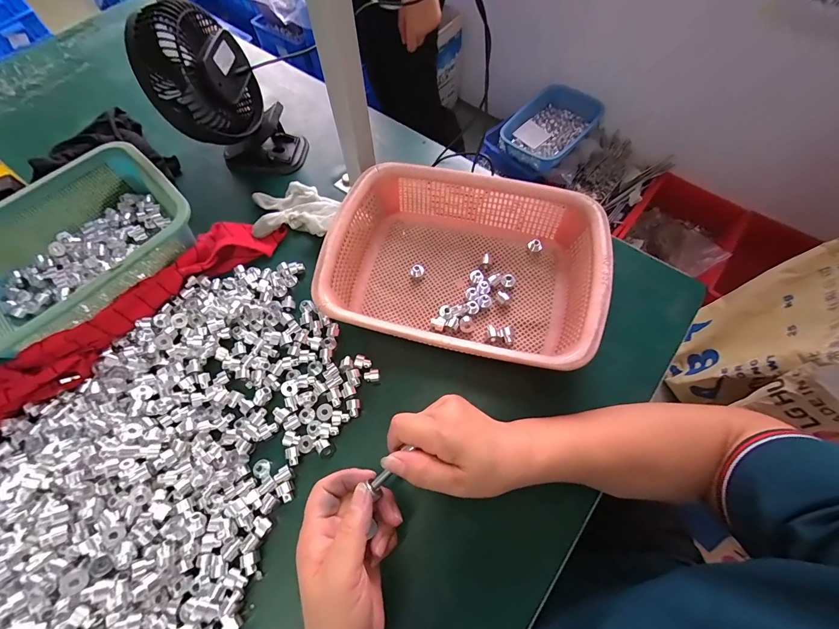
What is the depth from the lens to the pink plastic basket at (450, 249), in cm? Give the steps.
Opposite edges: (324, 237), (611, 294)
True size across the line of sight ≈ 34.0 cm
Size in pixels = √((611 − 324)² + (294 − 237)²) = 293 px
Focal length ≈ 350 px
Depth = focal length × true size ÷ size in pixels = 350 × 34.0 ÷ 293 = 40.6 cm
